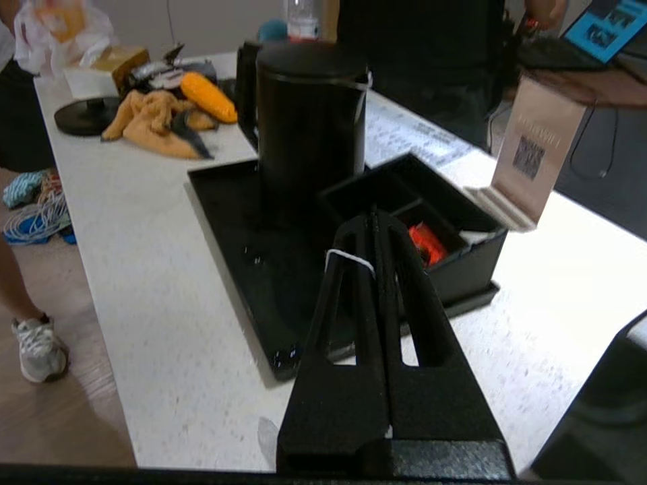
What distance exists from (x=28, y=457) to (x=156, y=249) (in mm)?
1109

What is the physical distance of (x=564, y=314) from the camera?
0.43 meters

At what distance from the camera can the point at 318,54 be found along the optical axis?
1.551 feet

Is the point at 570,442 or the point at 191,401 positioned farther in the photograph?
the point at 191,401

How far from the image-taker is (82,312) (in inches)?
65.37

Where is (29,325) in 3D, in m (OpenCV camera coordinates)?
(-0.957, 0.271, 1.429)

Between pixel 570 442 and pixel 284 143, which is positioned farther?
pixel 284 143

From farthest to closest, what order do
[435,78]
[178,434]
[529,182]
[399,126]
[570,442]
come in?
[435,78] → [399,126] → [529,182] → [178,434] → [570,442]

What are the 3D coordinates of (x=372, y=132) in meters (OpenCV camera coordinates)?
(0.086, -0.191, 0.751)

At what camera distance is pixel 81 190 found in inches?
24.35

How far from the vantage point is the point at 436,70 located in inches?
35.15

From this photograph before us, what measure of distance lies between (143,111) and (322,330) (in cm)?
75.7

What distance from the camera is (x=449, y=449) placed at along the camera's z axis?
6.4 cm

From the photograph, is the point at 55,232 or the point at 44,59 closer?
the point at 44,59

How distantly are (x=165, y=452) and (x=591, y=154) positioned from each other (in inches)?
63.58

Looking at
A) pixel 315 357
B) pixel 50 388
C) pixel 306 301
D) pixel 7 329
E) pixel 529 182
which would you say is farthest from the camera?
pixel 7 329

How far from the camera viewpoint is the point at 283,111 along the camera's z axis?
45.0 centimetres

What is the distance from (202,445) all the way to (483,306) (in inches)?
11.48

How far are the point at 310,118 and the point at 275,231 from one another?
0.495ft

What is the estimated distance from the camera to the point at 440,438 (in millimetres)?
67

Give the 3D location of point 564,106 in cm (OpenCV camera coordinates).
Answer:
(26.1, -14.8, 46.0)

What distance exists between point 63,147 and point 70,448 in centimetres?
95.8

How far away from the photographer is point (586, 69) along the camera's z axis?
1154 mm
